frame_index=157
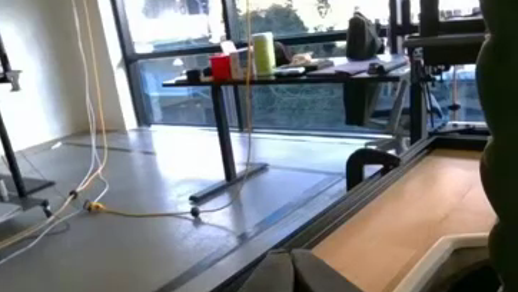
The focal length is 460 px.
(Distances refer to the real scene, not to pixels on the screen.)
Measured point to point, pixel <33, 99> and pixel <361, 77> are 380 cm apart.
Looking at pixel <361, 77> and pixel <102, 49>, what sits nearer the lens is pixel <361, 77>.
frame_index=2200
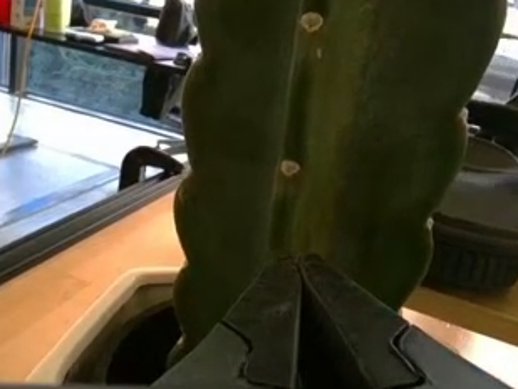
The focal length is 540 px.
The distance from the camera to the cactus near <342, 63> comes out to 11 cm.
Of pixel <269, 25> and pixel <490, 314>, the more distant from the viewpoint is pixel <490, 314>.
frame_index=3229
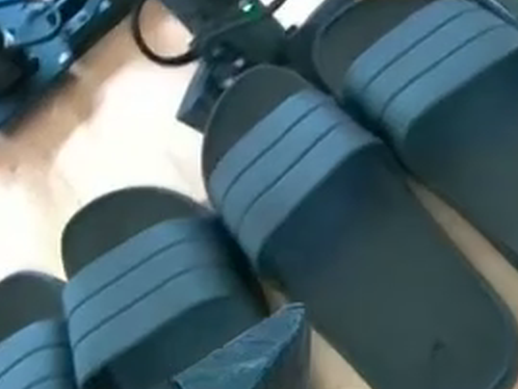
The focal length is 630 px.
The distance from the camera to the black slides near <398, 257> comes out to 30 cm.
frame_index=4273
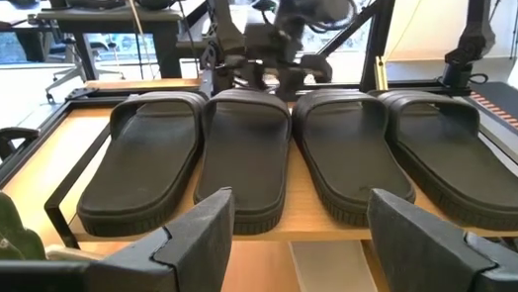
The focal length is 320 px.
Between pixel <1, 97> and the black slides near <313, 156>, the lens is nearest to the black slides near <313, 156>.
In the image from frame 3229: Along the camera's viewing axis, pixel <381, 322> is 30 cm out.
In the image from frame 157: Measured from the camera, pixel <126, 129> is 530 cm away.
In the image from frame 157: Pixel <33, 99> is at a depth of 476 cm.
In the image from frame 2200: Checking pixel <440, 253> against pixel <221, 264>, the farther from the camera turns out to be pixel <440, 253>.
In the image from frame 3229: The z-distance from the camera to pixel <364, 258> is 31 cm.
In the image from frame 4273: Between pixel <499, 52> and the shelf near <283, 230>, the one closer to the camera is the shelf near <283, 230>.
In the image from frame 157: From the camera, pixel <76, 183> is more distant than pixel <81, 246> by 108 cm.
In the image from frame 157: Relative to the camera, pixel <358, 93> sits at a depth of 316 cm.
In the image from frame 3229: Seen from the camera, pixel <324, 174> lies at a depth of 30 cm.
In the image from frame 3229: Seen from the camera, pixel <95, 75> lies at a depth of 71 cm.
